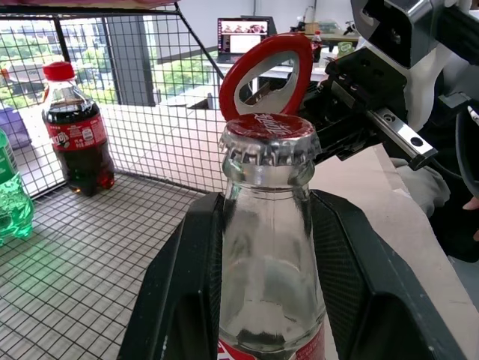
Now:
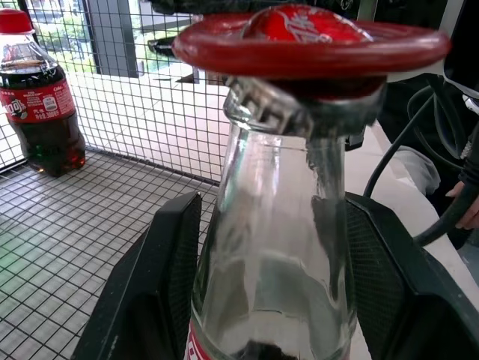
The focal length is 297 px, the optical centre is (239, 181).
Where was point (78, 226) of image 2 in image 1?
[110, 236]
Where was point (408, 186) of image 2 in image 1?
[402, 196]
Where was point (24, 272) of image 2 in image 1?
[69, 273]
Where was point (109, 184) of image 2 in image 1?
[135, 201]
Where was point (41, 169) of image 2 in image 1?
[78, 189]
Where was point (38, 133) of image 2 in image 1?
[76, 159]
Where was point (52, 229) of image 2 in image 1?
[89, 238]
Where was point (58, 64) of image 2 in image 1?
[93, 101]
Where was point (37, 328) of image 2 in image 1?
[83, 315]
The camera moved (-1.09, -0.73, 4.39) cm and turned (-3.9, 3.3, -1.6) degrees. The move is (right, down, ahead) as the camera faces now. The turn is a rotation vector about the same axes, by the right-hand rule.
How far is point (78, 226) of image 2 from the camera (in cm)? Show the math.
Match in image 1: (110, 236)
Lens distortion: small
Corrected for the turn = (110, 236) rotated by (3.9, -3.3, 1.6) degrees = (89, 213)
Parallax in y = 213 - 226 = -13 px
Pixels from centre = 213 - 181 = 32 px
Depth = (focal length * move down - pixels from centre * move ahead) / parallax = (297 * (-0.73) - 32 * 4.39) / (-13) = (-216.81 - 140.48) / (-13) = -357.29 / (-13) = 27.5 cm
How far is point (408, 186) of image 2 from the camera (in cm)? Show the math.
Match in image 1: (402, 196)
Lens distortion: small
Corrected for the turn = (402, 196) rotated by (3.9, -3.3, 1.6) degrees = (380, 180)
Parallax in x = 380 - 408 = -28 px
Pixels from centre = 380 - 239 = 141 px
Depth = (focal length * move right - pixels from centre * move ahead) / parallax = (297 * (-1.09) - 141 * 4.39) / (-28) = (-323.73 - 618.99) / (-28) = -942.72 / (-28) = 33.7 cm
